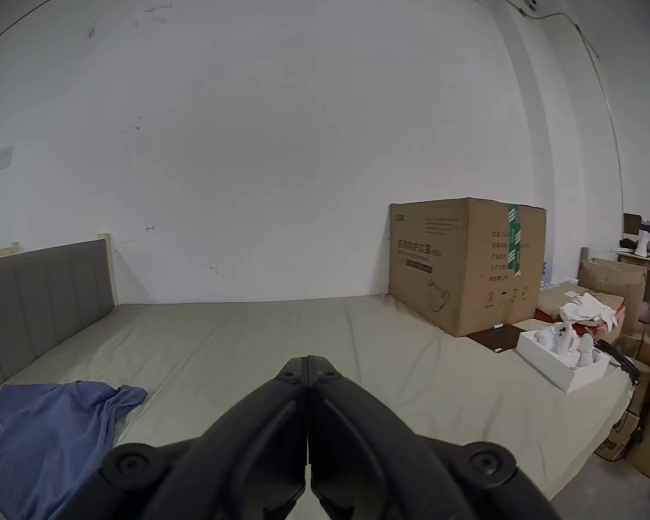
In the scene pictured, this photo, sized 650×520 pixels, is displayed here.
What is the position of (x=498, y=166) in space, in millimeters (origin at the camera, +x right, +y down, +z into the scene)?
(1204, -624, 1424)

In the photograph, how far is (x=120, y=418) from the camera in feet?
1.160

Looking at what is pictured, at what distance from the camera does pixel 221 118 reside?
1073 millimetres

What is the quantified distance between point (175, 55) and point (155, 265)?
1.186 metres

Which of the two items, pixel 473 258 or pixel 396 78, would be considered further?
pixel 396 78

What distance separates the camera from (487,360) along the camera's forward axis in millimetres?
644

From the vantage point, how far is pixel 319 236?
1277 millimetres

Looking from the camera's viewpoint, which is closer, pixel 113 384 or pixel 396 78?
pixel 113 384

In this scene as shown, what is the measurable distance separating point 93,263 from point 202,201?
2.070 feet

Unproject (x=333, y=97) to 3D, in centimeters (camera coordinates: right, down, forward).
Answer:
(6.1, -85.3, 117.1)

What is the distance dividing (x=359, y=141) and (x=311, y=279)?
765 mm

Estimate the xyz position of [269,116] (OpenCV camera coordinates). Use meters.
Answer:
(-0.266, -0.720, 1.124)

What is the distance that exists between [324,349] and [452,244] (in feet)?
1.924

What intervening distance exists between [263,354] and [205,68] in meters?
1.409

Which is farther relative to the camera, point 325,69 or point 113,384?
point 325,69

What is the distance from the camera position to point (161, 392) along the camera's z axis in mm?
477

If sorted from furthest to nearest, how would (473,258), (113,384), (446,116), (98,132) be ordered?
(446,116) > (98,132) > (473,258) > (113,384)

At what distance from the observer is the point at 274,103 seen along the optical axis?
1116 millimetres

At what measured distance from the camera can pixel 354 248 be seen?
52.27 inches

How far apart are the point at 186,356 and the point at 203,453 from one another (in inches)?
30.30

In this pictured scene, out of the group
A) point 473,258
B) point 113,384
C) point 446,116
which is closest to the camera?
point 113,384

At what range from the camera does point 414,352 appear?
2.416 ft

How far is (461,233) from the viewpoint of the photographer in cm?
81.8
